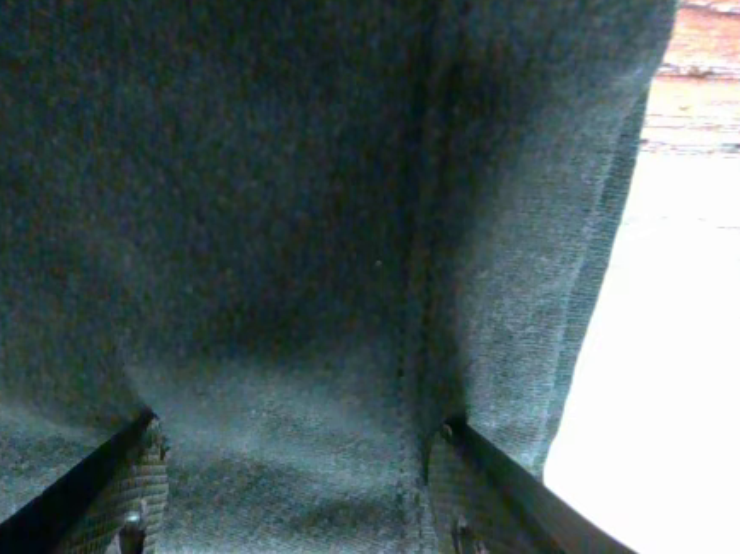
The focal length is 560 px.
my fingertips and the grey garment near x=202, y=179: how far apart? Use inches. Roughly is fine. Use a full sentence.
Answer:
The straight-line distance between the gripper tips and the grey garment is 2 inches.
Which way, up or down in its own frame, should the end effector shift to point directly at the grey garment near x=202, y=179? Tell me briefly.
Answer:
The gripper should go up.
